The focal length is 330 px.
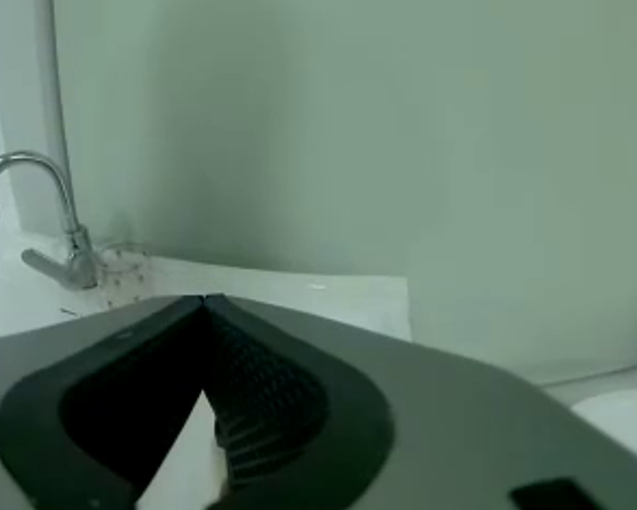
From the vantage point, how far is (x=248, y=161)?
574 millimetres

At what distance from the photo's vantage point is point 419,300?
2.246 ft

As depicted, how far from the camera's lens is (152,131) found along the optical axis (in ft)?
1.84

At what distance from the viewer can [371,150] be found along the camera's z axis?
54.9 cm

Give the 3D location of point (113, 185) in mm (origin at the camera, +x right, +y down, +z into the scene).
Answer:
(-454, -134, 632)

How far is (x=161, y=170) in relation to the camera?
599mm

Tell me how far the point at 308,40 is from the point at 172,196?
0.41 meters

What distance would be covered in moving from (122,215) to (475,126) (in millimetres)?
736

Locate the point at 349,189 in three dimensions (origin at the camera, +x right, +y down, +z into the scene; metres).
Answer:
(0.057, -0.110, 0.585)

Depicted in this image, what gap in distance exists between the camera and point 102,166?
611 mm

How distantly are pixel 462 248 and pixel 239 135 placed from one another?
17.88 inches

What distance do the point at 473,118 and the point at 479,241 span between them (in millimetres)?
219

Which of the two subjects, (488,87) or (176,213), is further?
(176,213)

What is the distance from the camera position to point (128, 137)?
57.1 cm

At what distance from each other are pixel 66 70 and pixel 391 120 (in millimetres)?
711

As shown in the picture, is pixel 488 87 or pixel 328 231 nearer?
pixel 488 87

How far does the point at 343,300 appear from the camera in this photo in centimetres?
51.5

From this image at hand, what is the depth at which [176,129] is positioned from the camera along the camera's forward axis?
0.55 metres

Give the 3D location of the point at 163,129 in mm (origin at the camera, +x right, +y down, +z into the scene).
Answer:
(-297, -235, 556)

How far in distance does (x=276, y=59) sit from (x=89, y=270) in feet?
1.57
